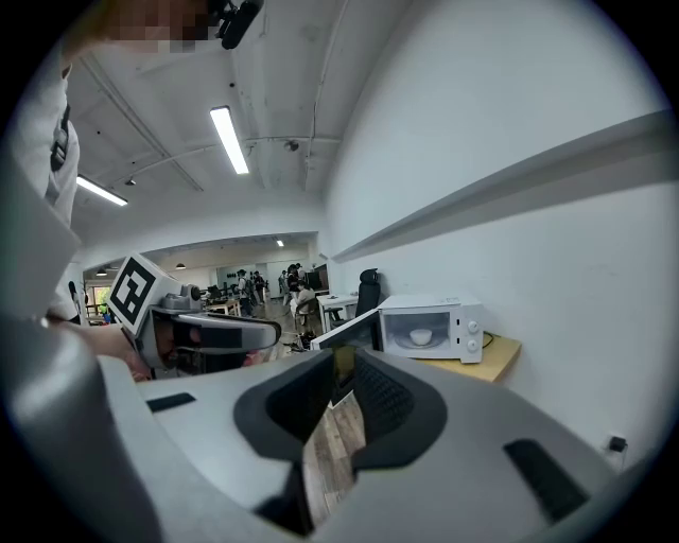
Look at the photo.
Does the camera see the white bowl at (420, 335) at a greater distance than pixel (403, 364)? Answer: Yes
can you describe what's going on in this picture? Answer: a fisheye view looks out over a grey gripper with black textured pads towards a white microwave with its door open and a bowl inside. another gripper with a black and white square marker on it is off to the left. further back there's a big room with desks and several people under strip lights.
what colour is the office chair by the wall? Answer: the office chair is black.
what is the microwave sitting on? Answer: it's on a light wooden tabletop next to a white wall.
